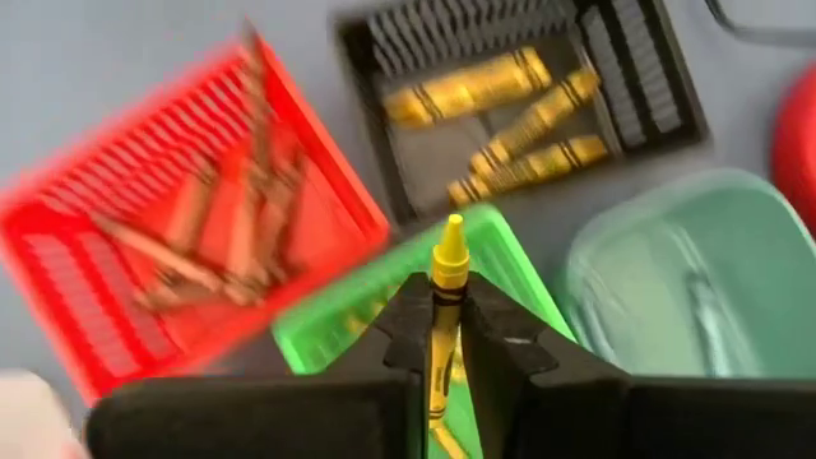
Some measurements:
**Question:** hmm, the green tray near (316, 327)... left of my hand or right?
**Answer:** My answer: left.

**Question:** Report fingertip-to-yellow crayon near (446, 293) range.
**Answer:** 1.6 cm, roughly.

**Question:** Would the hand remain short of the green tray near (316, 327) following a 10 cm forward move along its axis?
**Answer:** No

